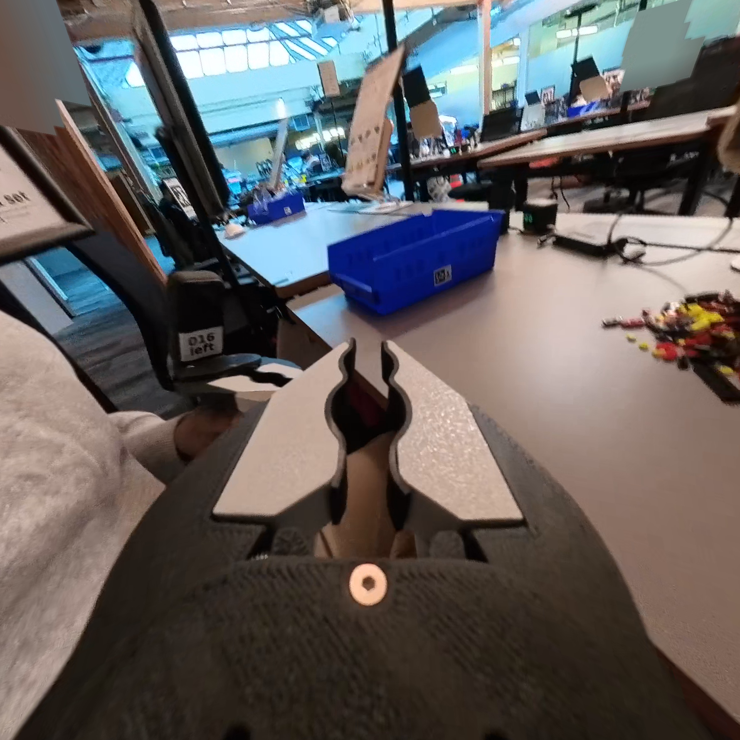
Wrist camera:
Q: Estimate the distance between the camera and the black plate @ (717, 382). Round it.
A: In camera coordinates, the black plate @ (717, 382) has a depth of 11 inches.
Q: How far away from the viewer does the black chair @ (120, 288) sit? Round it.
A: As far as I can tell, the black chair @ (120, 288) is 32 inches from the camera.
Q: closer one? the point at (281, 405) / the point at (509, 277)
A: Checking the point at (281, 405) against the point at (509, 277), the one with less depth is the point at (281, 405).
